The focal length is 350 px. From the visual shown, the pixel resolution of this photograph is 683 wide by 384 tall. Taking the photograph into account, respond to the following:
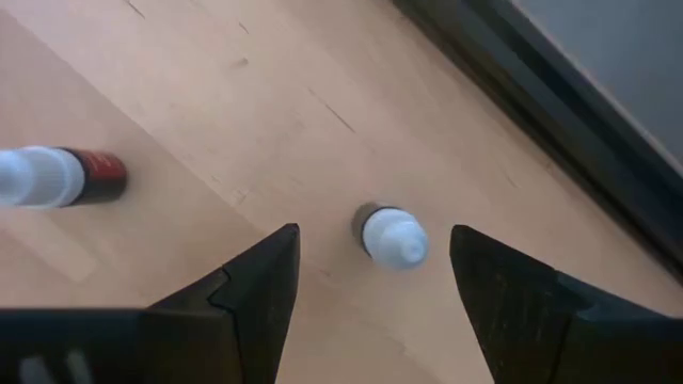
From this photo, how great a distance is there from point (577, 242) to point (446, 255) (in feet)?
0.18

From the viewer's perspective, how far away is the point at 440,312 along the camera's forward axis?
13.5cm

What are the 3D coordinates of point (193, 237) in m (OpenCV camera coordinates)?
(-0.054, 0.017, 0.126)

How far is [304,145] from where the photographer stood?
129 millimetres

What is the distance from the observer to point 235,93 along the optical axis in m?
0.13

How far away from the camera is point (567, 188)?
0.452ft

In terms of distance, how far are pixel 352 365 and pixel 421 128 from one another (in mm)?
95

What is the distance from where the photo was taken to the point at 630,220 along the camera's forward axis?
13.7 cm

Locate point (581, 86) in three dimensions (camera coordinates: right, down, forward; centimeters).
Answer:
(8.7, -3.8, 12.4)

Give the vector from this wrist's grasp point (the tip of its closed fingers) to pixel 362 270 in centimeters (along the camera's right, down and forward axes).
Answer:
(-0.2, 1.1, 2.3)

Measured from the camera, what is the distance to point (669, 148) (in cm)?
14.0

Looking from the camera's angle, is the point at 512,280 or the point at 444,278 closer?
the point at 512,280

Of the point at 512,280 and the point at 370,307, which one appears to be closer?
the point at 512,280

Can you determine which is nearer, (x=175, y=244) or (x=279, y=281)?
(x=279, y=281)

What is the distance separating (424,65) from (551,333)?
0.10 m

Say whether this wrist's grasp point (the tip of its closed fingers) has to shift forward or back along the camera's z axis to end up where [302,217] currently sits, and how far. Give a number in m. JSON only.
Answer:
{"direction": "forward", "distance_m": 0.020}

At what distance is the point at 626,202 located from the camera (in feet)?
0.43

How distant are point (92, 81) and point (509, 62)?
14.8 cm

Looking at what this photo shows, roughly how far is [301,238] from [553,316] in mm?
86

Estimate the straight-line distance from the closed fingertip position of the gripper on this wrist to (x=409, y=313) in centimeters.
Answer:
4.2

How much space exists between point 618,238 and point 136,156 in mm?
191

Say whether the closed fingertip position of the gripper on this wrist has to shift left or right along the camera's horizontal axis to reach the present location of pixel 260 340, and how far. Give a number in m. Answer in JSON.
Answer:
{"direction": "left", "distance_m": 0.028}

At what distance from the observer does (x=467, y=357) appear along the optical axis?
0.14m

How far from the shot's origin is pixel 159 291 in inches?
4.96

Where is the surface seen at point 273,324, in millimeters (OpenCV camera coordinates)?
(-17, 33, 86)
